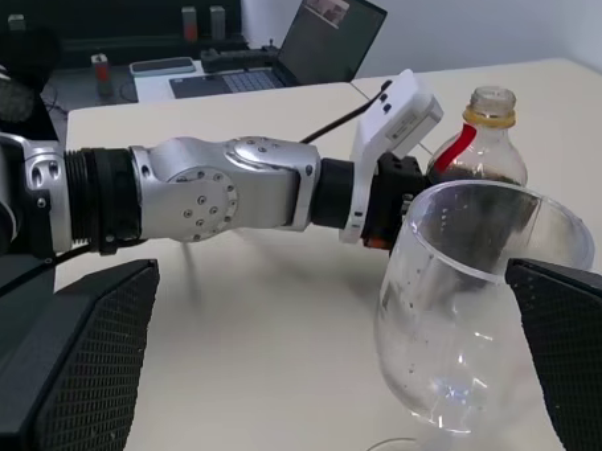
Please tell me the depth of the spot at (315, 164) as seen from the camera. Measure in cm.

33.1 centimeters

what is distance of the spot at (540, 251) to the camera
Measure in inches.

7.7 inches

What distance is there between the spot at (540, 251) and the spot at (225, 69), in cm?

86.7 centimeters

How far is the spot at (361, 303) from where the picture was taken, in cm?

37.6 centimeters

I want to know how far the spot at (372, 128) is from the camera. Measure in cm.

32.7 centimeters

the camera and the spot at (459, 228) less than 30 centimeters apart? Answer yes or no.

Yes

